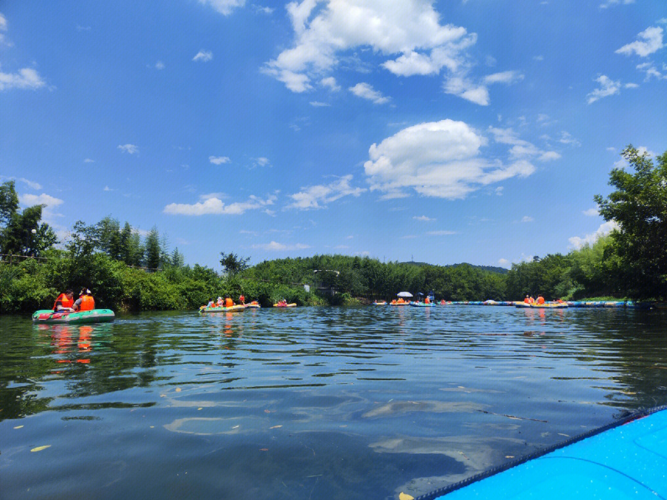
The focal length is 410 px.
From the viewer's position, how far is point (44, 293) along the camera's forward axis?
806 inches

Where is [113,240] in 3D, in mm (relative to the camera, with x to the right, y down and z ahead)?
(-18017, -758, 33438)

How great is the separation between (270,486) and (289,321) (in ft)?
47.9

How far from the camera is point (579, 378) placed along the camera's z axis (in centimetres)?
493

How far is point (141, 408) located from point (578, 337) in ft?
34.0

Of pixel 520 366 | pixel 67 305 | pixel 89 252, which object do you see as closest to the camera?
pixel 520 366

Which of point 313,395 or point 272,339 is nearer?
point 313,395

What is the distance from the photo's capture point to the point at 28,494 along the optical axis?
202 centimetres

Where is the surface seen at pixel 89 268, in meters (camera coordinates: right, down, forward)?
(-13.39, 1.02, 22.45)

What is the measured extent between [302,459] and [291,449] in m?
0.18

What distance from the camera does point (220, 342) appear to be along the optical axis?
879 centimetres

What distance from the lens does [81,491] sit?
2.06m

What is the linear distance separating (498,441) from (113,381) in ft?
13.3

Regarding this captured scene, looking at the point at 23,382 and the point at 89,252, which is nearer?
the point at 23,382

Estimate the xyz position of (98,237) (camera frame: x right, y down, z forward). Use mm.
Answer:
(-18251, -1007, 31734)

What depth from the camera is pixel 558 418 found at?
3.29 metres

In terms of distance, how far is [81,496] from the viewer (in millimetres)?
2012

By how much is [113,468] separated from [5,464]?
651 millimetres

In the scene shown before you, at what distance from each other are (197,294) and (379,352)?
2619cm

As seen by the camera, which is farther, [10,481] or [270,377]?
[270,377]

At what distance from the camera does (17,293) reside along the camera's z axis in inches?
780

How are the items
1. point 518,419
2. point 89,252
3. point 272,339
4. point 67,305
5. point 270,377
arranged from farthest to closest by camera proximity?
point 89,252 → point 67,305 → point 272,339 → point 270,377 → point 518,419

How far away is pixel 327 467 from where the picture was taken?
236 cm
